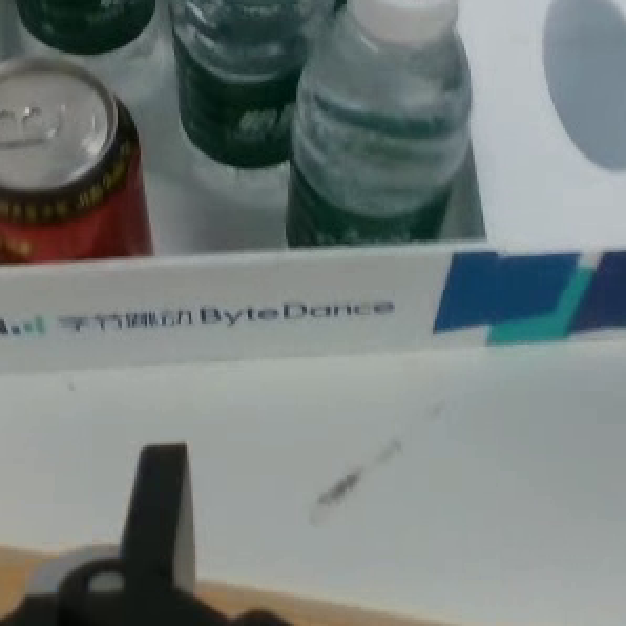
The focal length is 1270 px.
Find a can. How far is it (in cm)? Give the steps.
Position in the image: (40, 177)
Opposite edges: (34, 57), (57, 262)
Size in pixels = √((57 - 34)² + (262 - 57)²) = 206 px
Actual size ≈ 7.0 cm
Depth = focal length · actual size / size in pixels = 1270 · 7.0 / 206 = 43.2 cm
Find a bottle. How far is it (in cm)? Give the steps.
Position in the image: (377, 91)
Opposite edges: (301, 81), (469, 92)
Size in pixels = √((469 - 301)² + (92 - 81)²) = 168 px
Actual size ≈ 5.3 cm
Depth = focal length · actual size / size in pixels = 1270 · 5.3 / 168 = 40.1 cm
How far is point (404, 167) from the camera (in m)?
0.412
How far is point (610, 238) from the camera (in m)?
0.455
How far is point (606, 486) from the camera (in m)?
0.491
